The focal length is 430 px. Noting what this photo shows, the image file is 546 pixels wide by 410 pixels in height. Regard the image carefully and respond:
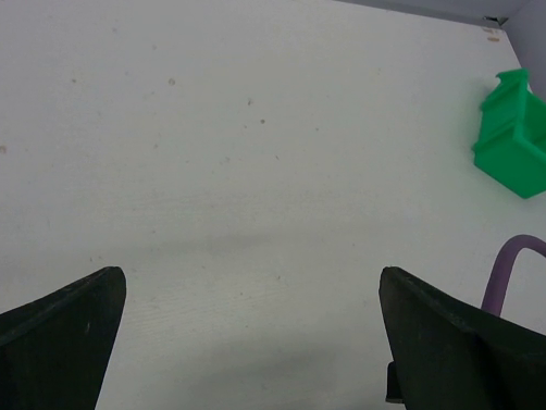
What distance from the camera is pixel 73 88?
421mm

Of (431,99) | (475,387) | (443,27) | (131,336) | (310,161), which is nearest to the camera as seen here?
(475,387)

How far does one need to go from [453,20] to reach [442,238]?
45.8 cm

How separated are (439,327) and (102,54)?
17.85 inches

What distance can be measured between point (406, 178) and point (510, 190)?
19.5 centimetres

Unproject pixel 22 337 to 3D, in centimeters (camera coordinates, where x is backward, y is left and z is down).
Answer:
(-8.9, 5.4, 2.9)

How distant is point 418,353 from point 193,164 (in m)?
0.359

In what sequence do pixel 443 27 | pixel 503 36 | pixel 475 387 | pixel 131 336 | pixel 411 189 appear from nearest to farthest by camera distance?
pixel 475 387 < pixel 131 336 < pixel 411 189 < pixel 443 27 < pixel 503 36

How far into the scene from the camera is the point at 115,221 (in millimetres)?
386

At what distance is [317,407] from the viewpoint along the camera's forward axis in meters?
0.395

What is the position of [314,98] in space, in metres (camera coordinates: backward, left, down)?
(-0.541, -0.053, -0.134)

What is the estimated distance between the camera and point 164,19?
49.8cm

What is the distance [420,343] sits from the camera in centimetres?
10.9

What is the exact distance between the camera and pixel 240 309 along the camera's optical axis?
399 millimetres

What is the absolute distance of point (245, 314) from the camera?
1.307 ft

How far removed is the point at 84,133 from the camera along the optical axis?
1.336 ft

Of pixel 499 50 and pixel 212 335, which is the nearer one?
pixel 212 335

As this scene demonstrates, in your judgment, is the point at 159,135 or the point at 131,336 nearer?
the point at 131,336

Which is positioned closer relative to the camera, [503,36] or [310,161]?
[310,161]

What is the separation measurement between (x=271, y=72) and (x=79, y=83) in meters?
0.221

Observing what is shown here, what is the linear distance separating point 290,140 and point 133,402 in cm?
31.8

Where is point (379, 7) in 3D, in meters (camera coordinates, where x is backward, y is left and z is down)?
(-0.698, -0.171, -0.319)

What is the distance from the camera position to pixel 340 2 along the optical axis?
637 millimetres
